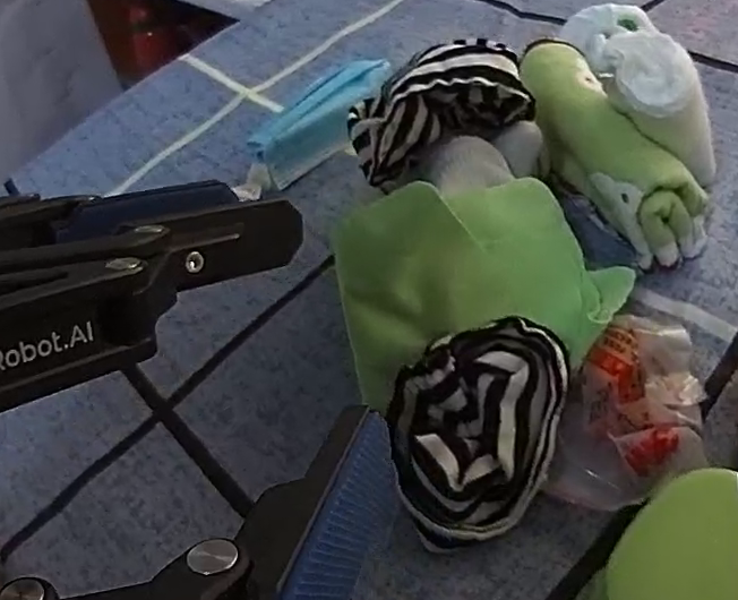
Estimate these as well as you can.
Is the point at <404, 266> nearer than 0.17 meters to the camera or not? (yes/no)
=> no
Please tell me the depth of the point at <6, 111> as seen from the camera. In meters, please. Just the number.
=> 1.09
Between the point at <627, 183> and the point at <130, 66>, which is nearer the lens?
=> point at <627, 183>
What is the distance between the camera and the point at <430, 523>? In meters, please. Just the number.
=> 0.20
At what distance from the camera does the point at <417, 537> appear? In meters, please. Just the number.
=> 0.22
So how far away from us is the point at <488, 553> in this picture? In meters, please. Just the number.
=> 0.20
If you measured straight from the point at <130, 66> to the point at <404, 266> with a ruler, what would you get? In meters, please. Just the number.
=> 1.08
